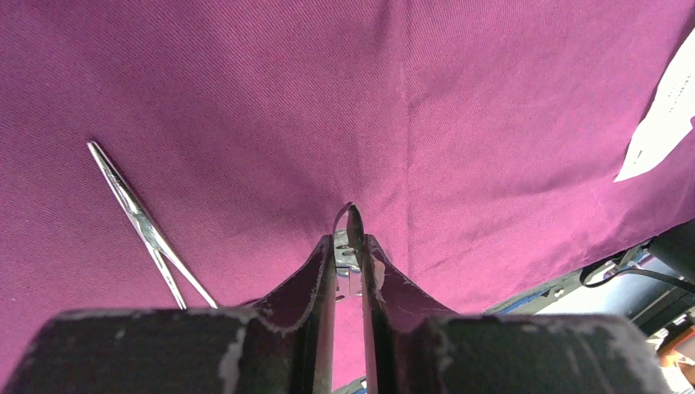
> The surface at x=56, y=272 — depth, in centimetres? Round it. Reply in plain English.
The surface at x=56, y=272 appears at a camera distance of 12 centimetres.
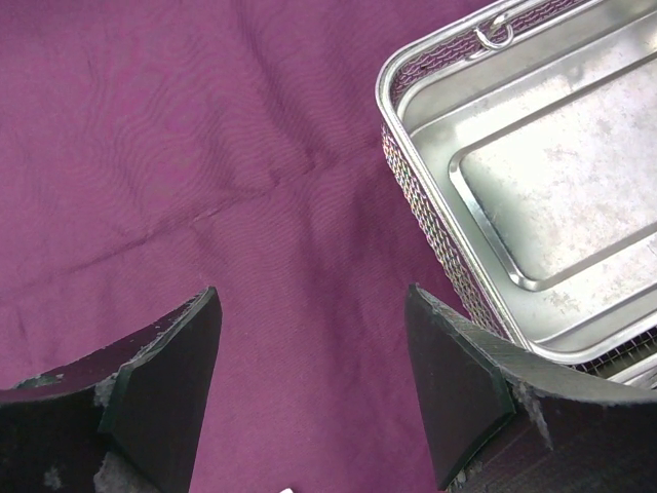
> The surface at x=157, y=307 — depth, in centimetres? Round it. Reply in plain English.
The surface at x=157, y=307 appears at a camera distance of 26 centimetres.
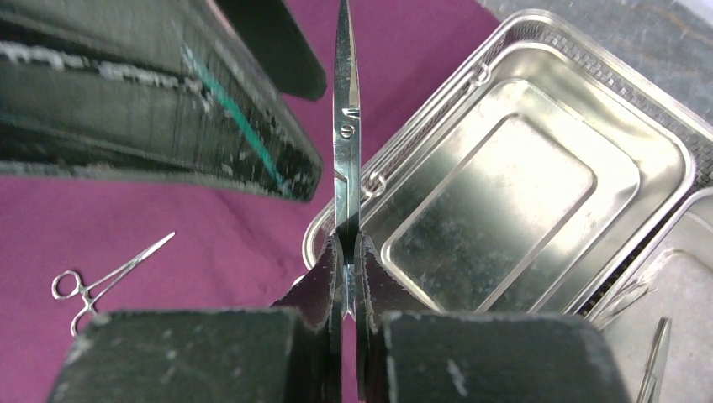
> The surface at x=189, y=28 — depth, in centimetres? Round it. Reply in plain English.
The surface at x=189, y=28 appears at a camera distance of 7 centimetres.
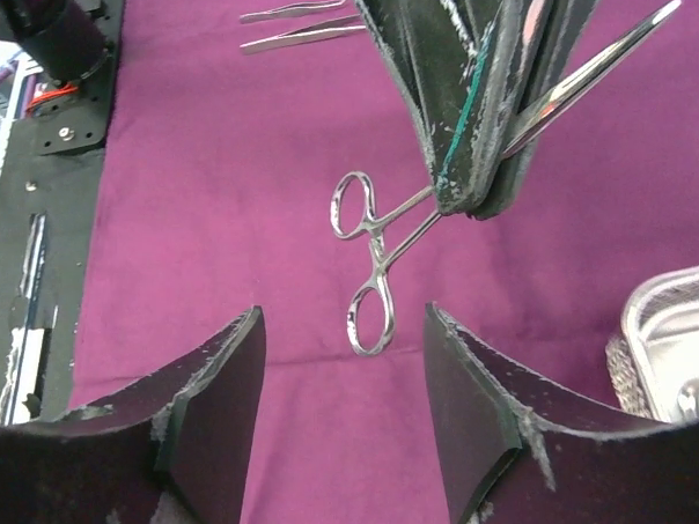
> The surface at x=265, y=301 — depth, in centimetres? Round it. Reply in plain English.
The surface at x=265, y=301 appears at a camera distance of 34 centimetres.
